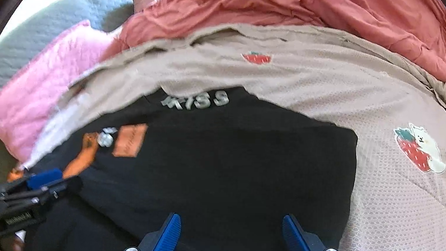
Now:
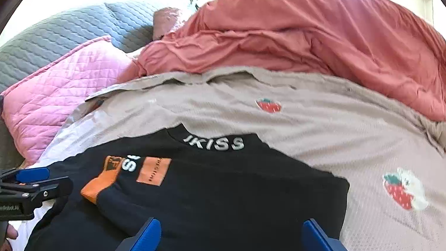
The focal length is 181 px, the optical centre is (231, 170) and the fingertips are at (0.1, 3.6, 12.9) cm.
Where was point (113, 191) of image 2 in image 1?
[91, 172]
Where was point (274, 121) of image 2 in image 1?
[264, 73]
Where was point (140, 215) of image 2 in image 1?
[117, 193]
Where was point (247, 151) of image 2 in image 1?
[232, 105]
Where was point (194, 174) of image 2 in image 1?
[171, 137]
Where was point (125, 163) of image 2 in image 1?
[101, 138]
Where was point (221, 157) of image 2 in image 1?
[202, 115]
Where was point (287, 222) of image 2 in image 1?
[283, 184]
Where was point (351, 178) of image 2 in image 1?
[358, 130]
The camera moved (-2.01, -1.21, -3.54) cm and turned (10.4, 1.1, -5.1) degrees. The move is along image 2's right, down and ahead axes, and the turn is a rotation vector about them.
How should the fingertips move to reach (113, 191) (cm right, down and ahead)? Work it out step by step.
In image 1: (91, 172)
Lens distortion: too large to triangulate
Depth by eye ≈ 20.3 cm
Right of the camera ≈ -15.6 cm
Down from the camera ≈ 2.8 cm
From the fingertips = (right, down, depth) - fingertips = (-15.6, 2.8, 20.3) - (0.1, 3.6, 12.9) = (-15.7, -0.8, 7.4) cm
Is that point where the fingertips would close? no
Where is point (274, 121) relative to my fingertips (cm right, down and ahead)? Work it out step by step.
In image 1: (264, 73)
Lens distortion: too large to triangulate
Depth by eye ≈ 30.9 cm
Right of the camera ≈ 7.8 cm
Down from the camera ≈ -8.8 cm
From the fingertips = (right, down, depth) - fingertips = (7.8, -8.8, 30.9) - (0.1, 3.6, 12.9) = (7.7, -12.4, 18.0) cm
Is that point where the fingertips would close? no
